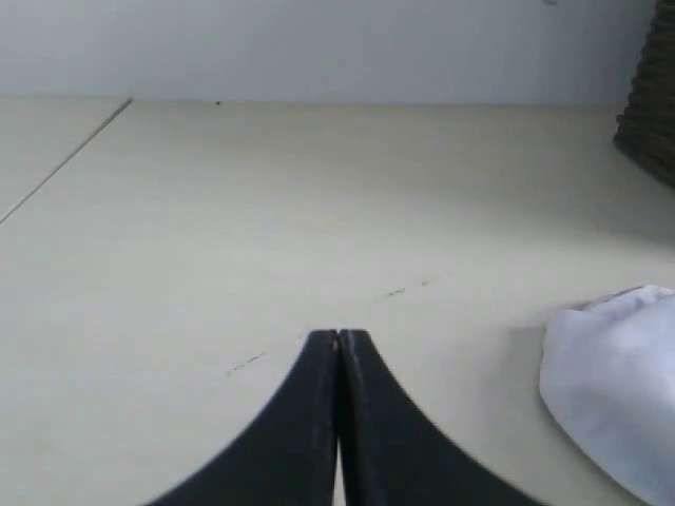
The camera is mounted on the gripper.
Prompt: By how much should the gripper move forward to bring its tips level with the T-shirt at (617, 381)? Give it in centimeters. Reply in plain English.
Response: The T-shirt at (617, 381) lies ahead of the gripper tips, along the gripper axis, by 15.4 centimeters.

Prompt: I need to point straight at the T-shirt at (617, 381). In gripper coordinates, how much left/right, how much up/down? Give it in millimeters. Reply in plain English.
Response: To center the T-shirt at (617, 381) on the tool axis, the gripper moves 162 millimeters right and 118 millimeters down.

